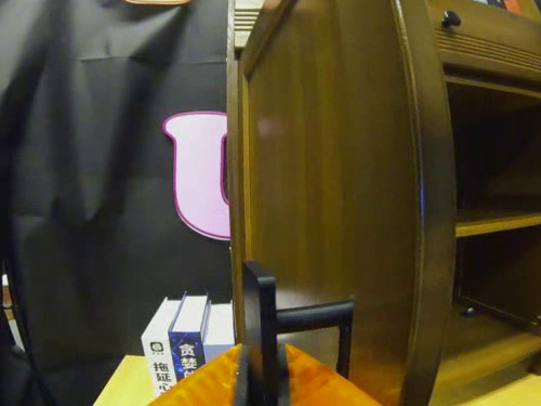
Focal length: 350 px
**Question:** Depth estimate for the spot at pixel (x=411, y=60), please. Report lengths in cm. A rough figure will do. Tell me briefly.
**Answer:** It's roughly 10 cm from the lens.

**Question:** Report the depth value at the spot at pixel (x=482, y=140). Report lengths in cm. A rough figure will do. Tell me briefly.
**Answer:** The depth is 62 cm.

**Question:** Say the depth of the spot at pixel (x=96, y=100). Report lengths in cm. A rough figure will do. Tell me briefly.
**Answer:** Depth: 57 cm.

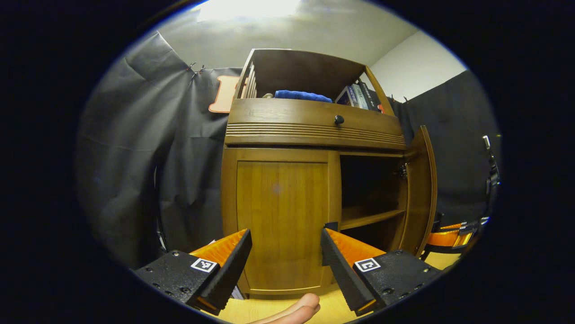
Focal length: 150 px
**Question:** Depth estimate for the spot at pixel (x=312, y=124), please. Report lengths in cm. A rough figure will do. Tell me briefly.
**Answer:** It's roughly 32 cm from the lens.

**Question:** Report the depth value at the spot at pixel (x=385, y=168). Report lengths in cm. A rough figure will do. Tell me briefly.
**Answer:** The depth is 44 cm.

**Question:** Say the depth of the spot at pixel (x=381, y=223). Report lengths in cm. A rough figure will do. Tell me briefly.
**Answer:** Depth: 44 cm.

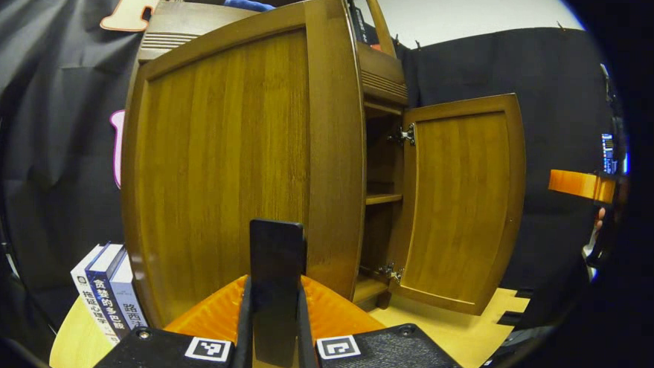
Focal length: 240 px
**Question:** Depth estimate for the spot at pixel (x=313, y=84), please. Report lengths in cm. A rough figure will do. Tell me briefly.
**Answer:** It's roughly 14 cm from the lens.

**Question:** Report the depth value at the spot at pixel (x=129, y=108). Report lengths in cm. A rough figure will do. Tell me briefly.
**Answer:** The depth is 19 cm.

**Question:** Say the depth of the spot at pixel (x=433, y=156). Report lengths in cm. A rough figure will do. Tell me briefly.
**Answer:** Depth: 45 cm.

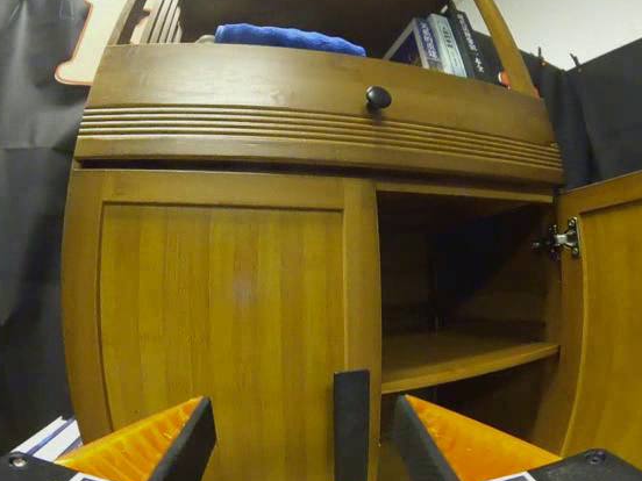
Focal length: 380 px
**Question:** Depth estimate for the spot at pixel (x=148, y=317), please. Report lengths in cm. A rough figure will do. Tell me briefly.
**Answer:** It's roughly 25 cm from the lens.

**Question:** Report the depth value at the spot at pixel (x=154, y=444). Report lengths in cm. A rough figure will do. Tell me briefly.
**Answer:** The depth is 10 cm.

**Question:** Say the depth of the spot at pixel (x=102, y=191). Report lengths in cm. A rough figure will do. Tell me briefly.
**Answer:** Depth: 25 cm.

